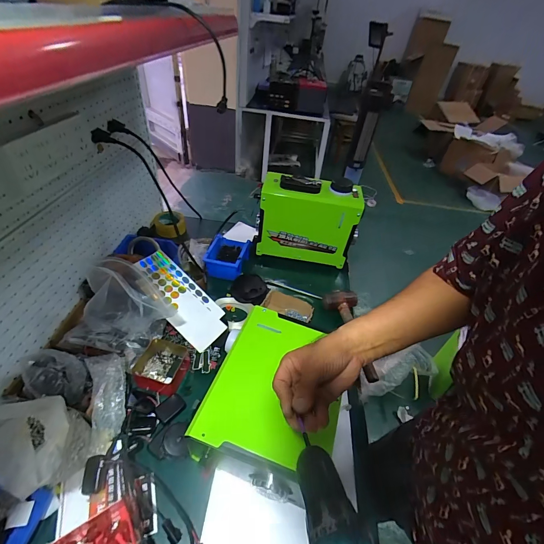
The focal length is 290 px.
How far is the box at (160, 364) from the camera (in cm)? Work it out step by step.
Endpoints: (173, 342), (148, 390)
Physical size ~ 12.6 cm
Size in the image = sqrt((173 - 148)**2 + (390 - 342)**2) = 54 px
Depth = focal length * physical size / size in the image = 290 * 12.6 / 54 = 67.7 cm
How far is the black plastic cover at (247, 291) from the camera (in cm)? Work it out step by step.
Endpoints: (230, 289), (269, 289)
Physical size ~ 12.2 cm
Size in the image = 269 - 230 = 39 px
Depth = focal length * physical size / size in the image = 290 * 12.2 / 39 = 90.7 cm
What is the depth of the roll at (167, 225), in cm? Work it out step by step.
Endpoints: (151, 224), (186, 224)
Physical size ~ 13.1 cm
Size in the image = 186 - 151 = 35 px
Depth = focal length * physical size / size in the image = 290 * 13.1 / 35 = 108.5 cm
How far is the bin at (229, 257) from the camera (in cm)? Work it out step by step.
Endpoints: (223, 236), (212, 277)
Physical size ~ 14.1 cm
Size in the image = sqrt((223 - 212)**2 + (277 - 236)**2) = 42 px
Depth = focal length * physical size / size in the image = 290 * 14.1 / 42 = 97.4 cm
